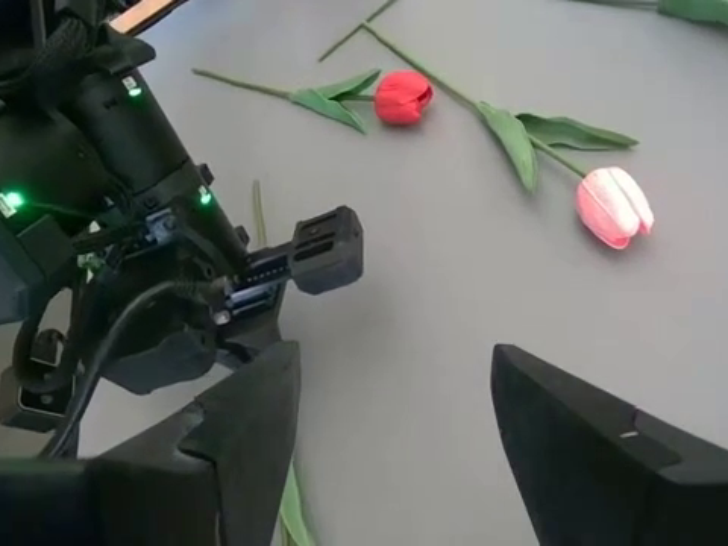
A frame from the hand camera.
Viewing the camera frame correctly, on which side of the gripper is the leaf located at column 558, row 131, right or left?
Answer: right
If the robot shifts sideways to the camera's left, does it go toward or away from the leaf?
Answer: away from
